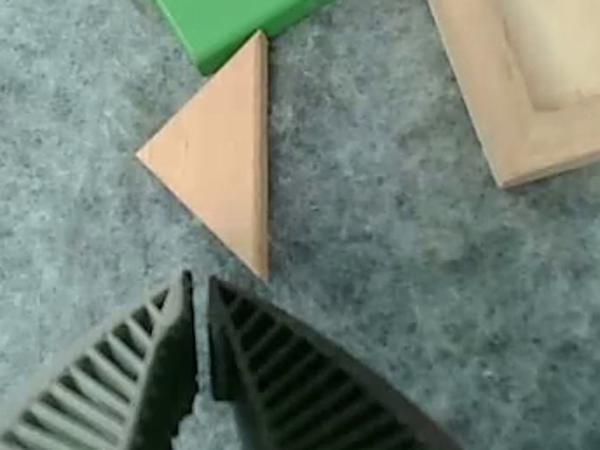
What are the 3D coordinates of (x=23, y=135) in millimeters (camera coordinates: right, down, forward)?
(-57, -18, 160)

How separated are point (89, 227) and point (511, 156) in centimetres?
8.2

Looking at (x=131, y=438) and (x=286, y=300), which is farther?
(x=286, y=300)

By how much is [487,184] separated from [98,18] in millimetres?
87

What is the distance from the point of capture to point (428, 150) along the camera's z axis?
153mm

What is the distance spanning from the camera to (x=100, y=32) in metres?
0.163

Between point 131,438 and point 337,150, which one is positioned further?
point 337,150

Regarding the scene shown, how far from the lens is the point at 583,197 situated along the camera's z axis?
0.490 ft

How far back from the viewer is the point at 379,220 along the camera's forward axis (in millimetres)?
151

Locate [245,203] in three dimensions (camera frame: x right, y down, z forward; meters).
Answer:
(-0.010, -0.004, 0.145)

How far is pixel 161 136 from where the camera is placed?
148 mm

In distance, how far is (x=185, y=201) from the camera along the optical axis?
0.478ft

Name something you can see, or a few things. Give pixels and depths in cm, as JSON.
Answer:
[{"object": "tan triangle", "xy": [218, 156], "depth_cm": 14.7}]

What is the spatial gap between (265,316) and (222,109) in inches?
1.86

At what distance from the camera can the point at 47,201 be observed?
0.157 meters

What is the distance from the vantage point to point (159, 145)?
14.8 cm

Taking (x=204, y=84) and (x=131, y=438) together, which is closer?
(x=131, y=438)

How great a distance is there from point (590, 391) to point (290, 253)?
5.9 centimetres
